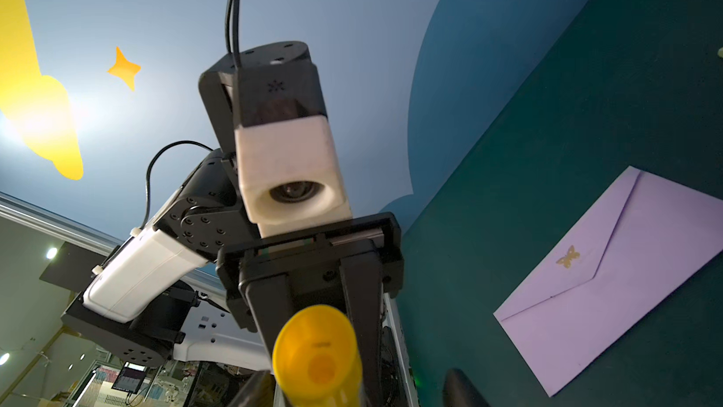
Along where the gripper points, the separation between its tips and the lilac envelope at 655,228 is 191 millimeters.
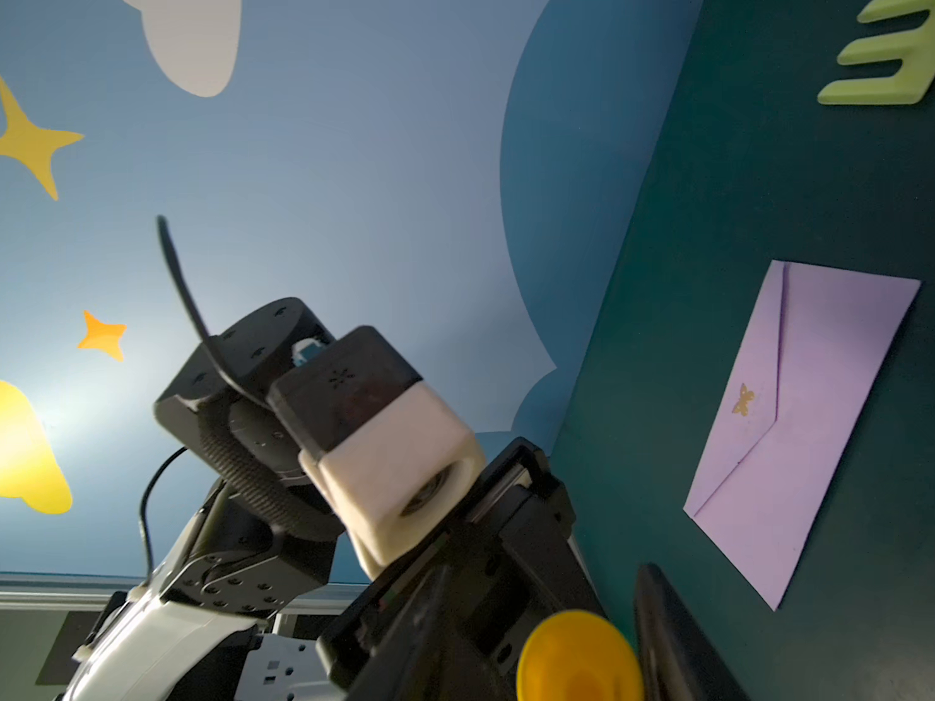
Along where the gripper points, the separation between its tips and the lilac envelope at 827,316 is 220 millimeters.
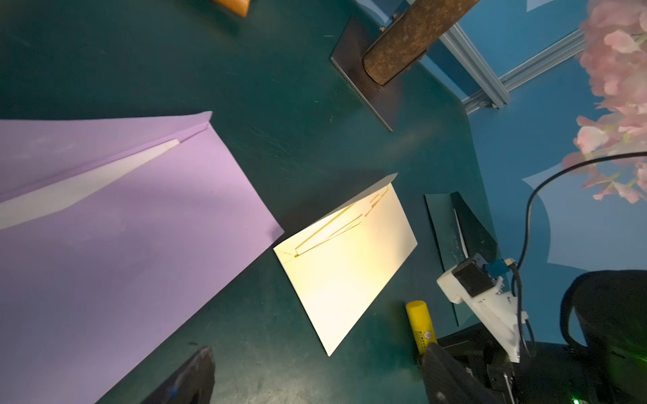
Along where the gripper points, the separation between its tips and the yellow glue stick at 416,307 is 143 millimeters.
